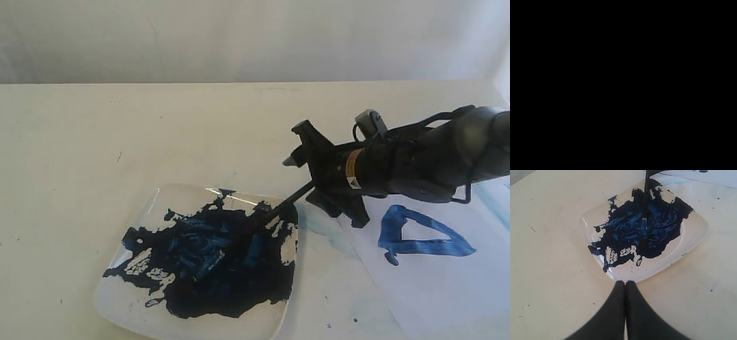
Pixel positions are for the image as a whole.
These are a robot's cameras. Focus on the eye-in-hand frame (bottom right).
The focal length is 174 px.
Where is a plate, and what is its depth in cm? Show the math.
Pixel: (694, 230)
Edges: (597, 260), (683, 201)
Span in the image = √((683 - 597)² + (260 - 201)²) = 104 px
Actual span ≈ 24.0 cm
Depth = focal length × actual span / span in the image = 174 × 24.0 / 104 = 40.2 cm
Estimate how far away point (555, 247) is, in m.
0.42
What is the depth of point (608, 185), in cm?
52.1
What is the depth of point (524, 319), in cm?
33.6
